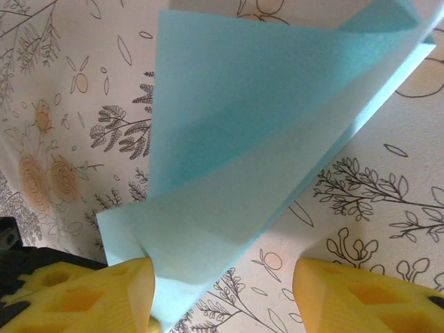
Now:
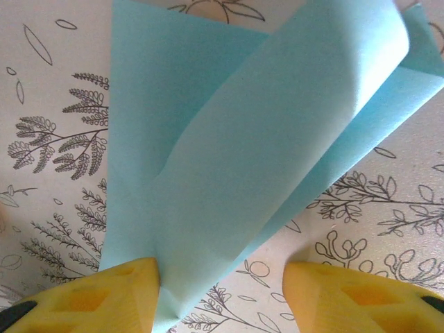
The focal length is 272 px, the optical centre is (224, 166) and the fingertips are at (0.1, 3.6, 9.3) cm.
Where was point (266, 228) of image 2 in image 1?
[281, 218]
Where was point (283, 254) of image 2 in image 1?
[296, 248]
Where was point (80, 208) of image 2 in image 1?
[131, 185]
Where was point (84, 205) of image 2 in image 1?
[135, 182]
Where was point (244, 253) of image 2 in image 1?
[257, 243]
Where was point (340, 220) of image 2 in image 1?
[351, 217]
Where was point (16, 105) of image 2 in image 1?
[102, 96]
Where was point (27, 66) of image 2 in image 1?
[115, 66]
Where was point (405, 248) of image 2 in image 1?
[419, 256]
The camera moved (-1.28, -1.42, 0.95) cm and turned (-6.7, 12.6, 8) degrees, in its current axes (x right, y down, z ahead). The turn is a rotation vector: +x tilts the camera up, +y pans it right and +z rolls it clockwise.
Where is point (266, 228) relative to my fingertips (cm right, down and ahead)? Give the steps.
In image 1: (281, 218)
Lens distortion: small
Corrected for the turn = (281, 218) rotated by (6.7, -12.6, -8) degrees = (224, 181)
Parallax in y = 181 - 228 = -47 px
Pixels from centre = 181 - 166 = 15 px
Depth = (focal length * move down - pixels from centre * move ahead) / parallax = (272 * (-1.42) - 15 * 0.95) / (-47) = (-386.24 - 14.25) / (-47) = -400.49 / (-47) = 8.5 cm
Right of the camera = (x - centre x) * depth / focal length = (266 - 224) * 8.5 / 272 = 1.3 cm
Down from the camera = (y - centre y) * depth / focal length = (228 - 166) * 8.5 / 272 = 1.9 cm
From the fingertips = (right, down, depth) - fingertips = (1.3, 1.9, 8.5) - (0.1, 3.6, 9.3) = (1.2, -1.7, -0.8) cm
Between the fingers? maybe
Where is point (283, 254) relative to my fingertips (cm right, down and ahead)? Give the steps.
In image 1: (296, 248)
Lens distortion: small
Corrected for the turn = (296, 248) rotated by (6.7, -12.6, -8) degrees = (241, 206)
Parallax in y = 206 - 254 = -48 px
Pixels from centre = 206 - 166 = 40 px
Depth = (focal length * move down - pixels from centre * move ahead) / parallax = (272 * (-1.42) - 40 * 0.95) / (-48) = (-386.24 - 38) / (-48) = -424.24 / (-48) = 8.8 cm
Right of the camera = (x - centre x) * depth / focal length = (283 - 224) * 8.8 / 272 = 1.9 cm
Down from the camera = (y - centre y) * depth / focal length = (254 - 166) * 8.8 / 272 = 2.8 cm
From the fingertips = (right, down, depth) - fingertips = (1.9, 2.8, 8.8) - (0.1, 3.6, 9.3) = (1.8, -0.8, -0.5) cm
Between the fingers? yes
